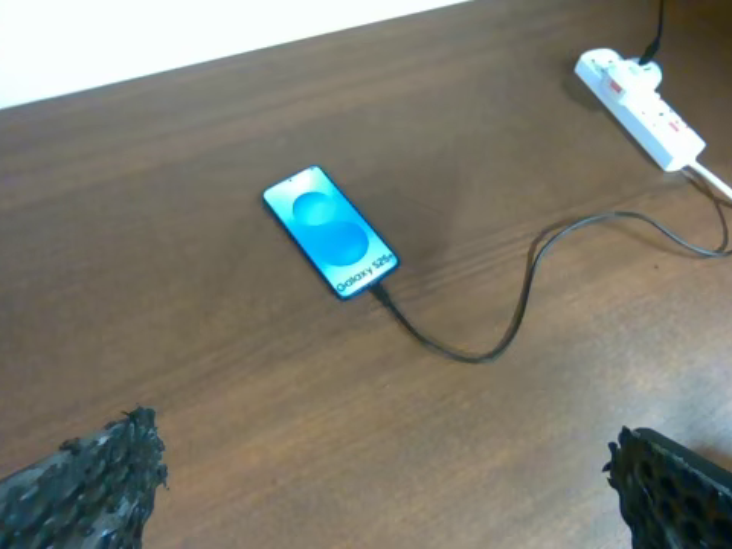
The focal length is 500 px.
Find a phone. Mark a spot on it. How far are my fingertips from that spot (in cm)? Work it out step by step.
Where the fingertips would meet: at (391, 450), depth: about 9.5 cm
Phone: at (353, 258), depth: about 51.3 cm
Ahead = object depth - fingertip depth = 51.3 - 9.5 = 41.8 cm
Right of the fingertips: about -4.4 cm
Down from the fingertips: about -5.1 cm
Distance = sqrt(ahead^2 + right^2 + down^2) = sqrt(41.8^2 + (-4.4)^2 + (-5.1)^2) = 42.3 cm
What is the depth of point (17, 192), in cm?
51.6
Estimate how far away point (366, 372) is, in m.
0.465
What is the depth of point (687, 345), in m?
0.515
